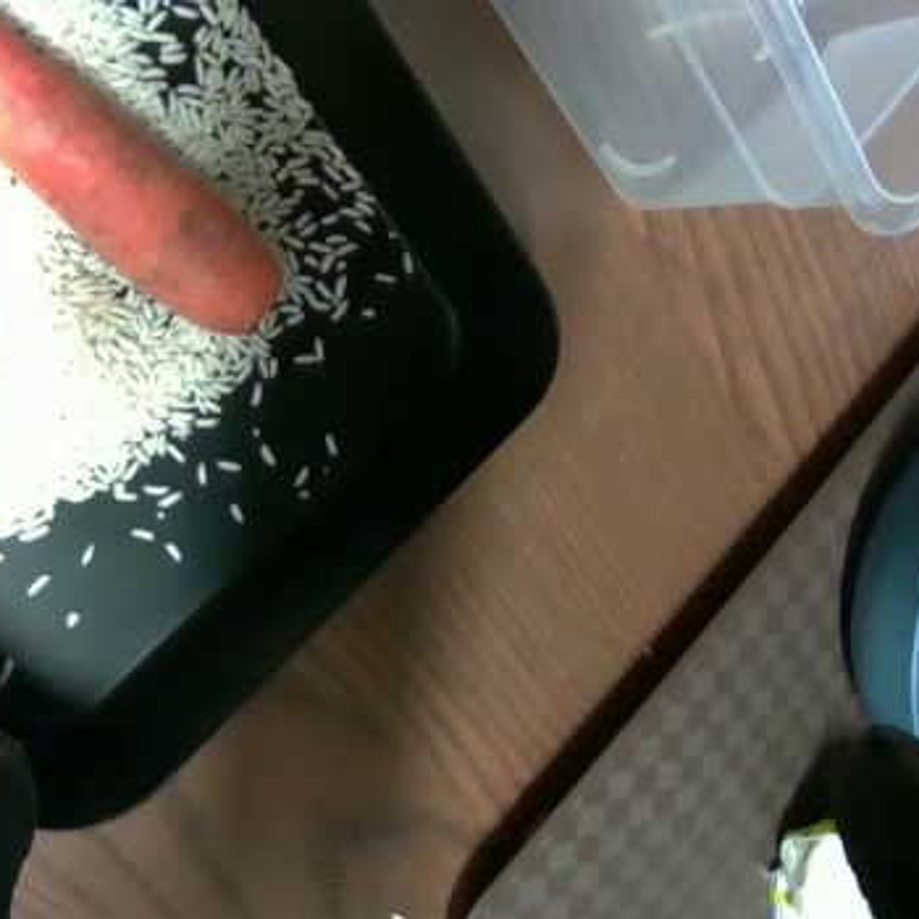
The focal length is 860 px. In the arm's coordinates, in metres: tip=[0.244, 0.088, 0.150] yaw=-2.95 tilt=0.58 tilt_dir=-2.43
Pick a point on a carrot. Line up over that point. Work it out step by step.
Carrot: at (64, 171)
Spot straight below the gripper: (147, 504)
Gap right in the image ~ -0.019 m
Gap up in the image ~ 0.081 m
Image right, in the arm's axes = (cos(yaw), sin(yaw)) = (cos(-2.95), sin(-2.95)) = (-0.982, -0.190)
Image up, in the arm's axes = (-sin(yaw), cos(yaw)) = (0.190, -0.982)
Move = gap right * image right + gap up * image up = -0.019 * (-0.982, -0.190) + 0.081 * (0.190, -0.982) = (0.034, -0.076) m
Goal = tip + move = (0.244, 0.088) + (0.034, -0.076) = (0.278, 0.012) m
Distance to move = sqrt(0.034**2 + (-0.076)**2) = 0.083 m
Lined up to begin with (within 0.02 m)? 0.083 >= 0.02, so no
